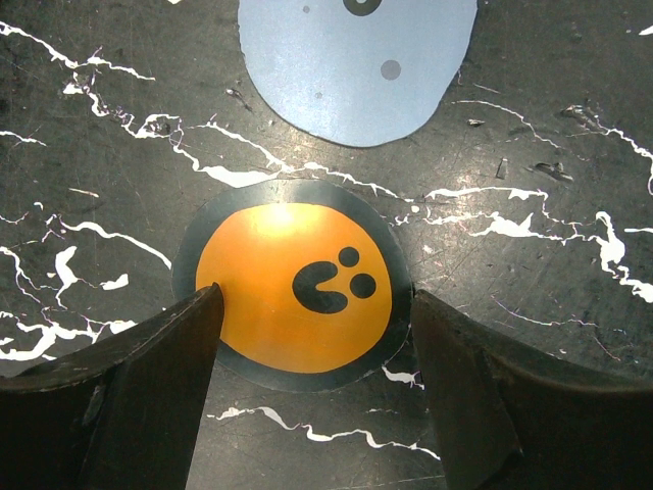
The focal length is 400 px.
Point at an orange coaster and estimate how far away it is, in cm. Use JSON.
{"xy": [304, 260], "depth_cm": 14.9}
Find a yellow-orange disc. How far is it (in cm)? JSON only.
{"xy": [255, 254], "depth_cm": 14.9}
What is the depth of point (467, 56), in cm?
14.1
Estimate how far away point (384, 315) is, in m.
0.151
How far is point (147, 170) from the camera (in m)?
0.148
